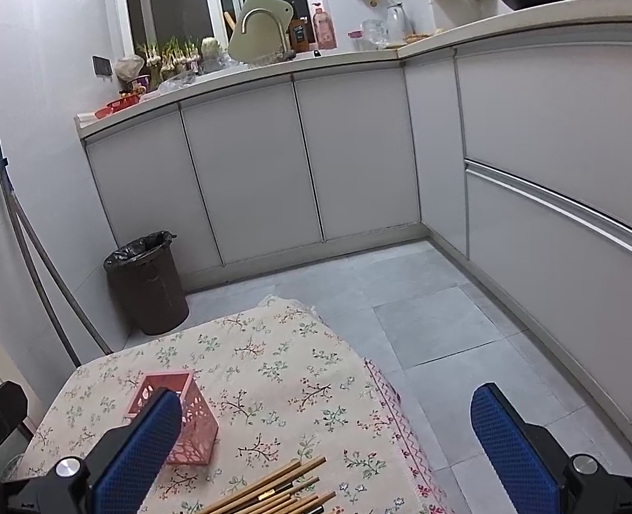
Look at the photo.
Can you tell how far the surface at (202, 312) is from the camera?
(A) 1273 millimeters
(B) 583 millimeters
A
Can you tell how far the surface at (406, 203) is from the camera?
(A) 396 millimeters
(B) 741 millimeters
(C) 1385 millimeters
C
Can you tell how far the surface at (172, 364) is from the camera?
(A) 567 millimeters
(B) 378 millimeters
A
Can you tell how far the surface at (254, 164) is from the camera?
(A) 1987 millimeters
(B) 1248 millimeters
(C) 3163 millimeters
B
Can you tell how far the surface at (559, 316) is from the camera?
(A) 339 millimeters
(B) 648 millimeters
B
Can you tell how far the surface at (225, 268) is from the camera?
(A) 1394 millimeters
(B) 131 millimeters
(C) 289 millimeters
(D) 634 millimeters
A
